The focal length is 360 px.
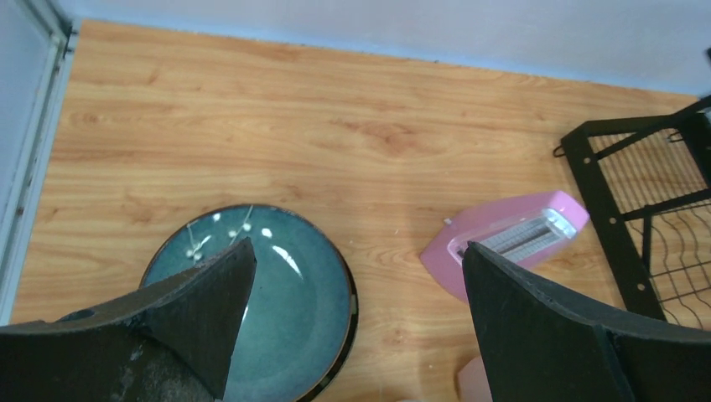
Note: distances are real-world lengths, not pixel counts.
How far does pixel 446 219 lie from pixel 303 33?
35.0 centimetres

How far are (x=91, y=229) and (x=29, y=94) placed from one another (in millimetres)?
197

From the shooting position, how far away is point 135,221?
42.4 cm

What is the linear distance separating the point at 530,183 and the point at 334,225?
0.32 m

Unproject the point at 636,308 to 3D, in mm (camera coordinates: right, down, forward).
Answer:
(386, 147, 504)

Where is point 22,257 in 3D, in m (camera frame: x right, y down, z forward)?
(-0.369, 0.058, 0.389)

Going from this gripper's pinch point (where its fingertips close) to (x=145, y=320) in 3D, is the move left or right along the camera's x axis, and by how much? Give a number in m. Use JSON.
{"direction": "left", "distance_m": 0.043}

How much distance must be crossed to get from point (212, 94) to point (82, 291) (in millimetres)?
286

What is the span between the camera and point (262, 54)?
0.54m

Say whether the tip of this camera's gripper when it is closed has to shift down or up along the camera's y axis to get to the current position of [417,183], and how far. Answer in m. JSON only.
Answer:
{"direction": "up", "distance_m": 0.047}

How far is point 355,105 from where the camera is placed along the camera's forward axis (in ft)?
1.79

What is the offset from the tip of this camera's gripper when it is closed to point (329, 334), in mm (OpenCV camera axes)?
(-33, 121, 236)

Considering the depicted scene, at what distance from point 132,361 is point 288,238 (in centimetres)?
34.3

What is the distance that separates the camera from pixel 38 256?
39.1cm

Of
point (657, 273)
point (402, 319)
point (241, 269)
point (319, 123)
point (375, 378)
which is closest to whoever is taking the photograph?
point (241, 269)

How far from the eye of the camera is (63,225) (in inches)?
15.97

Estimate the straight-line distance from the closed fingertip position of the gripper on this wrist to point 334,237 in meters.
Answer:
0.33

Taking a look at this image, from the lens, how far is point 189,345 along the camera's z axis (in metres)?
0.09

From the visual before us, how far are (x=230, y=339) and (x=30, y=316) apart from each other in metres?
0.40

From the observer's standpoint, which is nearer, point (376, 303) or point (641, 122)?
point (376, 303)

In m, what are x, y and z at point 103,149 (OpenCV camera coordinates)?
(-0.318, -0.068, 0.442)

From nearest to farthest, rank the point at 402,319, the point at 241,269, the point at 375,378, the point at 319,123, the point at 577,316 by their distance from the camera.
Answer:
the point at 577,316 → the point at 241,269 → the point at 375,378 → the point at 402,319 → the point at 319,123

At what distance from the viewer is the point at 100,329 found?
0.06m

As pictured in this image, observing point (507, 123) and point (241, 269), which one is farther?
point (507, 123)

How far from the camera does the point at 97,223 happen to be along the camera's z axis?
41.4 centimetres

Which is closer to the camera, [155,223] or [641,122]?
[155,223]

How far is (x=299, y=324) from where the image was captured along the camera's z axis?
39.0 cm
